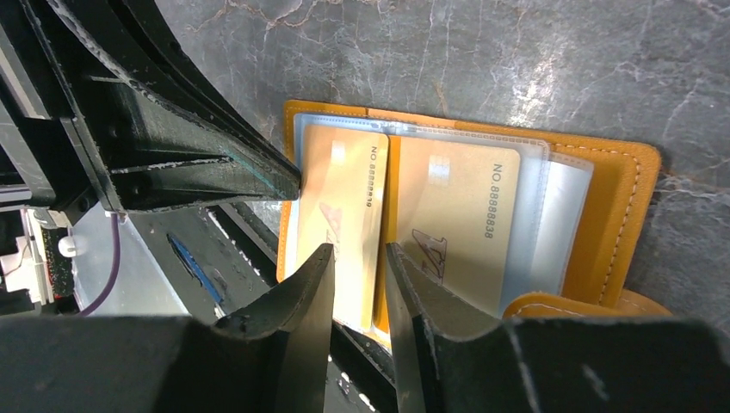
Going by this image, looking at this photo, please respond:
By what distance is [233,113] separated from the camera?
0.552ft

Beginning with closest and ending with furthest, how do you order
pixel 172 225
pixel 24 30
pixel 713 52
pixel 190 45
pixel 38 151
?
1. pixel 713 52
2. pixel 24 30
3. pixel 38 151
4. pixel 190 45
5. pixel 172 225

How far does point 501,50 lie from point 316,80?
0.298 ft

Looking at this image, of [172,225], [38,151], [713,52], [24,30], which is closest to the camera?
[713,52]

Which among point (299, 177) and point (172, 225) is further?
point (172, 225)

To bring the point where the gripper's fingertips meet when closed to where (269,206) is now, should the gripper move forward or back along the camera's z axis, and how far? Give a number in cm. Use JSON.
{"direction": "forward", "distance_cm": 7.6}

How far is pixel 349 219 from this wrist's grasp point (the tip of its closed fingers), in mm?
19

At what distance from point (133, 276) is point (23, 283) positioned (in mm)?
1015

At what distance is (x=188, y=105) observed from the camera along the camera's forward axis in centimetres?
15.0

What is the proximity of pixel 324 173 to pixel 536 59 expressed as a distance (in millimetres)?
96

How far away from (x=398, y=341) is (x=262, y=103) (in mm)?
162

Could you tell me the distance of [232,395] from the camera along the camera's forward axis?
0.045 metres

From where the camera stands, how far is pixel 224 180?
17.4 centimetres

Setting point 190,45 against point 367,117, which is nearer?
point 367,117

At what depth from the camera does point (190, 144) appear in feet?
0.528

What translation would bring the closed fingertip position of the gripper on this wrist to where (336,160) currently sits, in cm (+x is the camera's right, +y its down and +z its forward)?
(-1.1, -3.8, 1.6)

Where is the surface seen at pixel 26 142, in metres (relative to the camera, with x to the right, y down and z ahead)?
(-0.123, -0.024, 0.134)

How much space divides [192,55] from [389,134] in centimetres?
19.3

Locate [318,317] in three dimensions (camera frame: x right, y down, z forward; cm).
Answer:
(-1.1, 2.8, 9.6)

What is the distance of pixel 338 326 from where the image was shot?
208mm

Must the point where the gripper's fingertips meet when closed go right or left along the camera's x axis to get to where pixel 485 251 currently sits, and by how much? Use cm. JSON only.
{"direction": "right", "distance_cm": 4.1}

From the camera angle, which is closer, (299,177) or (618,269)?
(618,269)

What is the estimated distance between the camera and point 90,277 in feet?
2.128

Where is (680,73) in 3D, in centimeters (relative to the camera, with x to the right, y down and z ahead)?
(7.8, -3.3, 9.0)

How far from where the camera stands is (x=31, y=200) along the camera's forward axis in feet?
0.493

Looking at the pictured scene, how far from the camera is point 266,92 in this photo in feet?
0.683

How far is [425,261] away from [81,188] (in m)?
0.148
